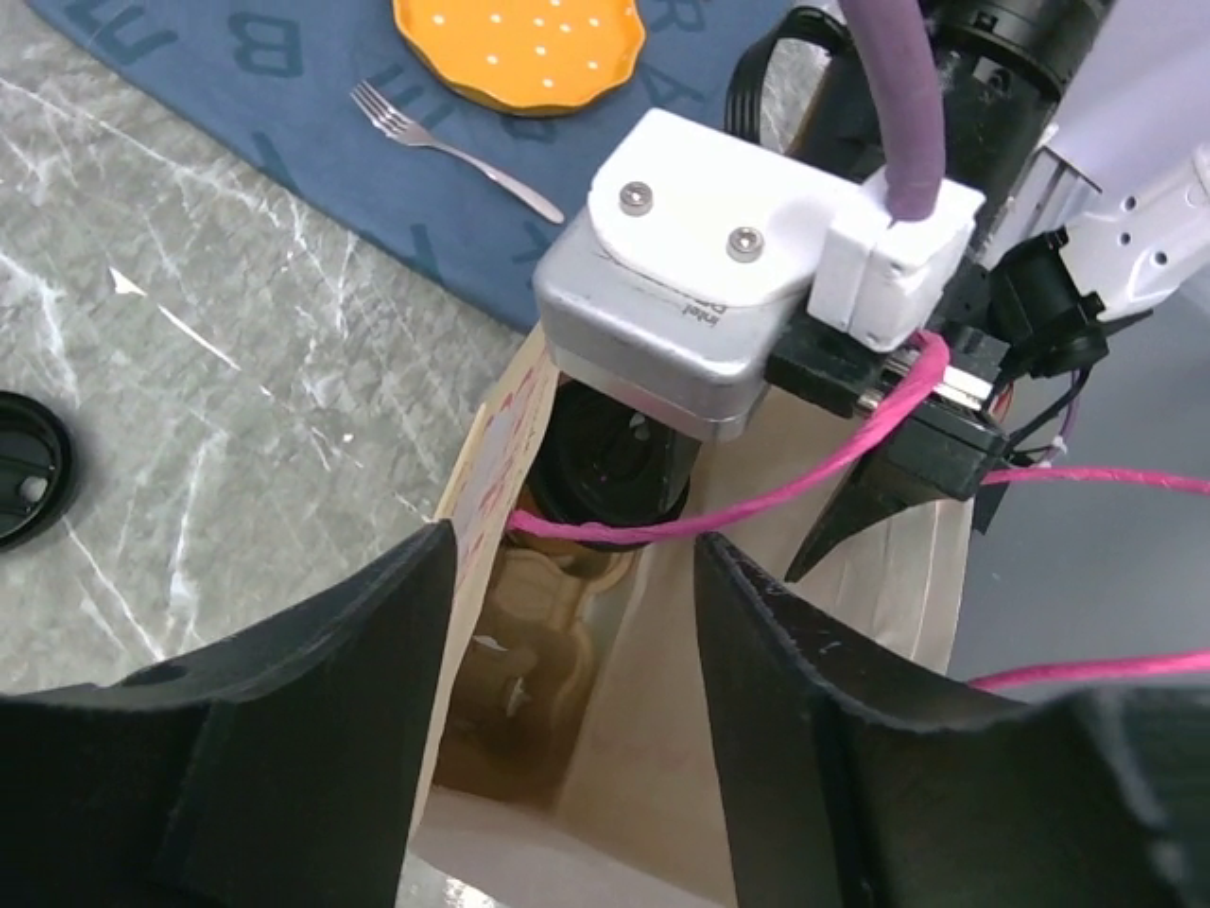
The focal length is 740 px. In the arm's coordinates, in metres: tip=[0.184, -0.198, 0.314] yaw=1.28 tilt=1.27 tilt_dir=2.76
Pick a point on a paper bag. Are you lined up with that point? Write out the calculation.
Paper bag: at (632, 657)
Where the gripper would land, going straight down: (456, 672)
Offset right in the picture ≈ 0.086 m
Offset up in the picture ≈ 0.006 m
Picture right, in the arm's axes = (cos(yaw), sin(yaw)) = (cos(1.28), sin(1.28)) = (0.287, 0.958)
Picture up, in the arm's axes = (-sin(yaw), cos(yaw)) = (-0.958, 0.287)
Move = offset right * picture right + offset up * picture up = 0.086 * (0.287, 0.958) + 0.006 * (-0.958, 0.287) = (0.019, 0.084) m
New position = tip + move = (0.184, -0.198) + (0.019, 0.084) = (0.203, -0.114) m
Distance to move = sqrt(0.019^2 + 0.084^2) = 0.086 m
Lined up (within 0.02 m)? 0.086 >= 0.02, so no
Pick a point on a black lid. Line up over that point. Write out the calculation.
Black lid: at (34, 445)
Where the gripper would land, going straight down: (456, 672)
Offset right in the picture ≈ -0.234 m
Offset up in the picture ≈ 0.108 m
Picture right, in the arm's axes = (cos(yaw), sin(yaw)) = (cos(1.28), sin(1.28)) = (0.287, 0.958)
Picture up, in the arm's axes = (-sin(yaw), cos(yaw)) = (-0.958, 0.287)
Move = offset right * picture right + offset up * picture up = -0.234 * (0.287, 0.958) + 0.108 * (-0.958, 0.287) = (-0.171, -0.193) m
New position = tip + move = (0.184, -0.198) + (-0.171, -0.193) = (0.013, -0.391) m
Distance to move = sqrt((-0.171)^2 + (-0.193)^2) = 0.258 m
Lined up to begin with (within 0.02 m)? 0.258 >= 0.02, so no
